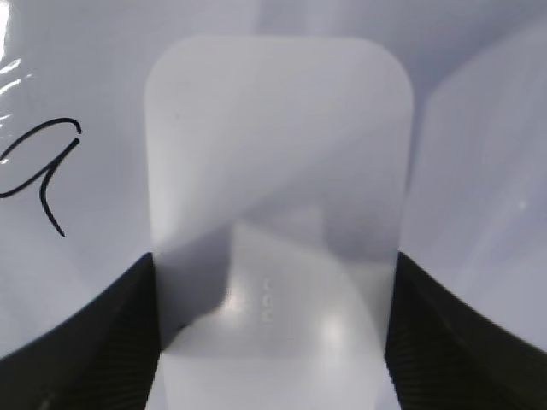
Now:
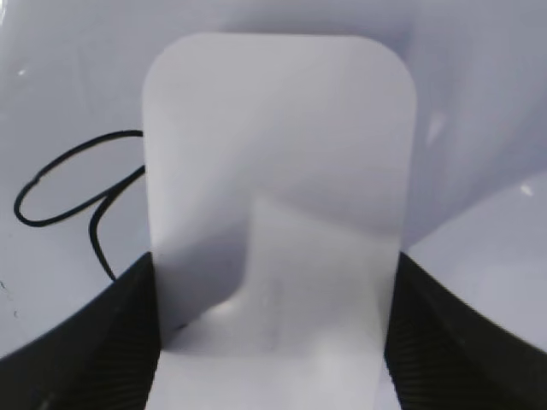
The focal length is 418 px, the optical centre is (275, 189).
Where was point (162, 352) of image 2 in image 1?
moved
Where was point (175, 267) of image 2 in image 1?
moved
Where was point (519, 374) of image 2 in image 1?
on the gripper
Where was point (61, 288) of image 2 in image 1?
[26, 249]
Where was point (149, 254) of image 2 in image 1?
on the gripper
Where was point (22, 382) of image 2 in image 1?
on the gripper
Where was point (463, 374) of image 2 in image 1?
on the gripper
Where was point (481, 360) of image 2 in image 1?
on the gripper
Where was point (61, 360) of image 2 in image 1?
on the gripper
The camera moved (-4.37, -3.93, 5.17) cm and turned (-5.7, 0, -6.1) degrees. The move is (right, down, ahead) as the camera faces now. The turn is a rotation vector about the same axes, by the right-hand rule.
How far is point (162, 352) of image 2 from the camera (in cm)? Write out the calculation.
Same point in image 1: it moved, so can't triangulate
Depth ≈ 11.6 cm
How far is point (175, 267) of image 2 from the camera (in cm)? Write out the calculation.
Same point in image 1: it moved, so can't triangulate
Depth ≈ 10.8 cm
